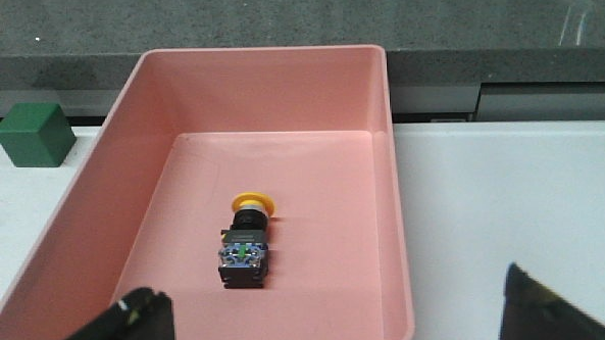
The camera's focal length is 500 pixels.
**Question:** If I'm looking through this camera, how far away is the pink bin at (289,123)? Report lengths in millimetres. Leave out the unit.
**Answer:** 548

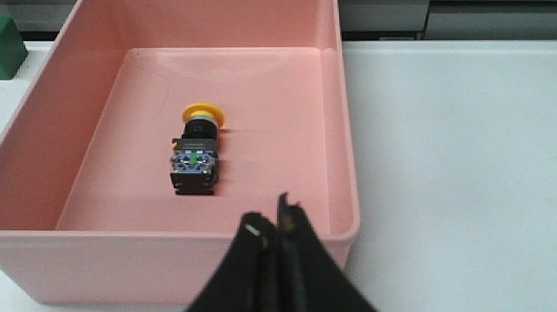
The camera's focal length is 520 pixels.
**Question:** If I'm looking through this camera, how far away is the pink bin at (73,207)? Report lengths in millimetres. Leave out the unit.
**Answer:** 432

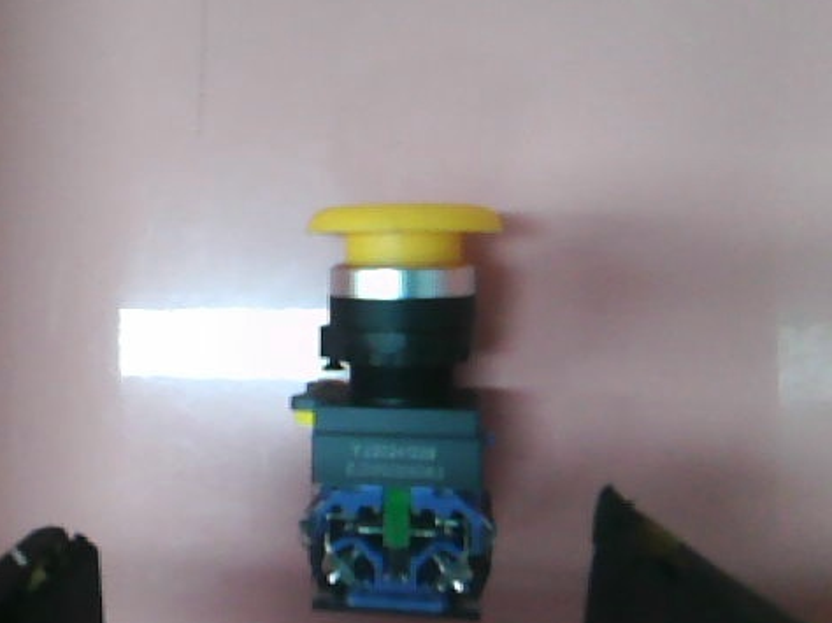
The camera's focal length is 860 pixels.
**Question:** If I'm looking through this camera, how far away is the yellow-capped button at (387,236)? Report lengths in millimetres. Leave out the unit.
**Answer:** 159

